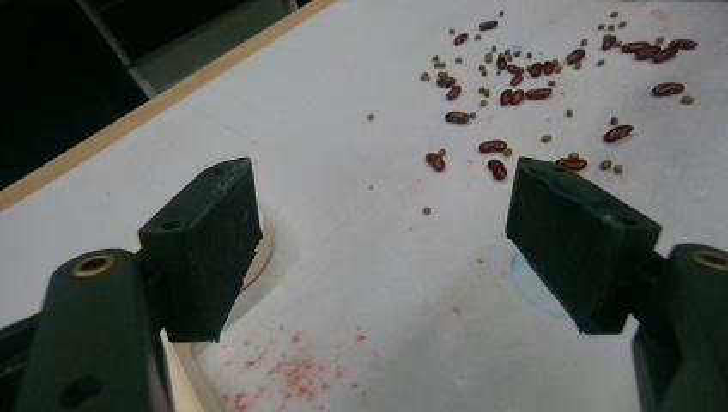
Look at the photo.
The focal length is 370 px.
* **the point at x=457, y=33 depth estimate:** 34.3 centimeters.
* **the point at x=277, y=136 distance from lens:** 30.2 centimeters.
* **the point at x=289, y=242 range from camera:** 22.3 centimeters.
